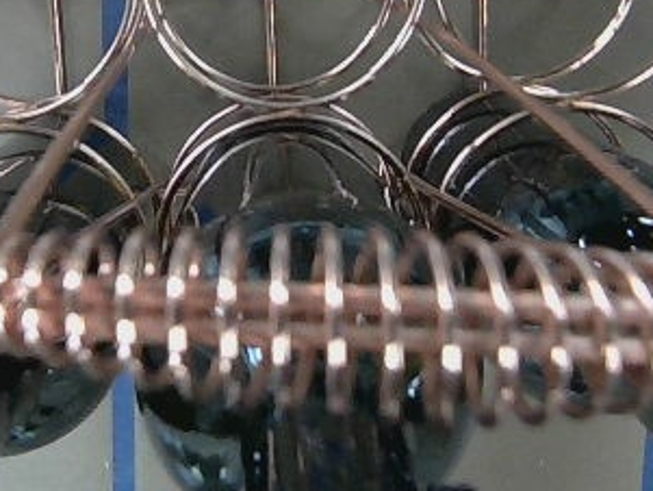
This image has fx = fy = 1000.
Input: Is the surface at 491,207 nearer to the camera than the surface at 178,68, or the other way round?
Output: The surface at 491,207.
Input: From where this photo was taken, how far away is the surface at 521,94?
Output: Approximately 13.2 inches.
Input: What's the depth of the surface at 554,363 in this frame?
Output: Approximately 4.2 inches.
